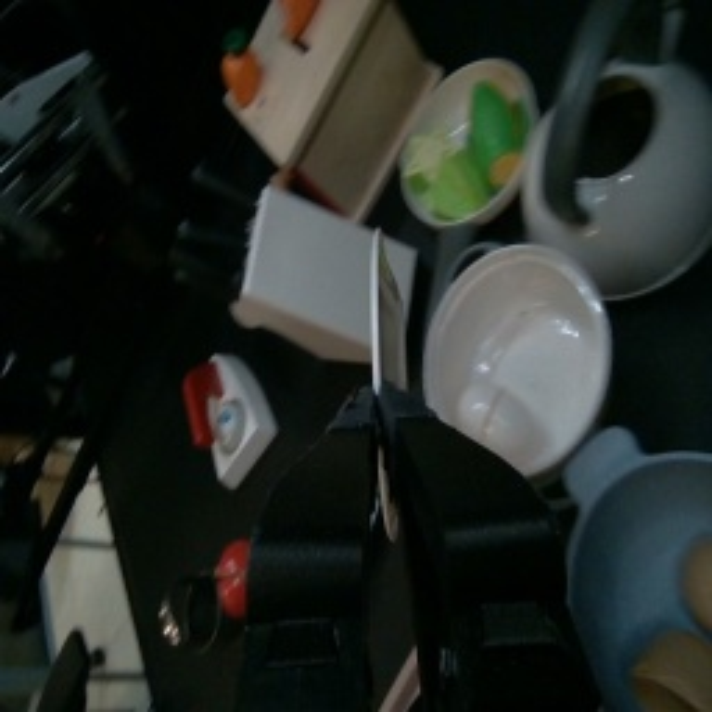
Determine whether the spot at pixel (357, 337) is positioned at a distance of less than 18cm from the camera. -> no
